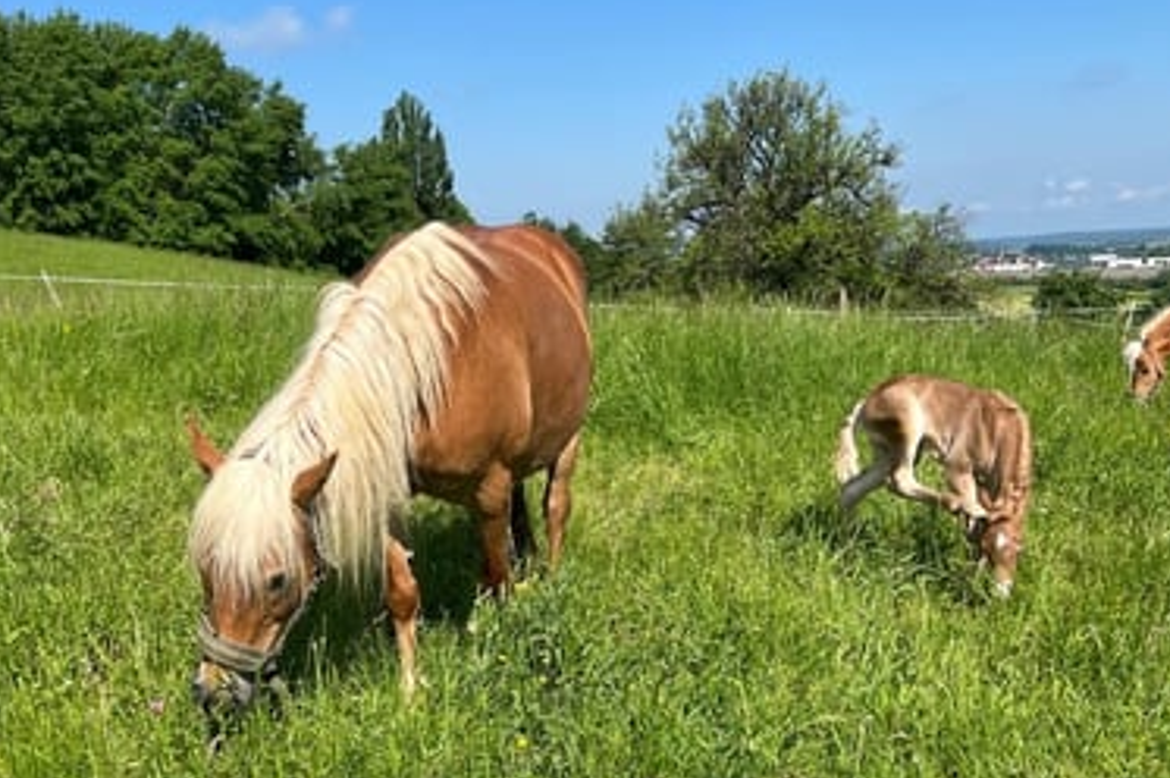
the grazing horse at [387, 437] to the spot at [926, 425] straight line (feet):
5.4
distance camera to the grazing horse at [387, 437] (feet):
11.5
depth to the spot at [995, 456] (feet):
13.3
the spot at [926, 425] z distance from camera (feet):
13.5
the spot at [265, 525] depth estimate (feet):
10.8
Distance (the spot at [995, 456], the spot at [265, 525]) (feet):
7.0
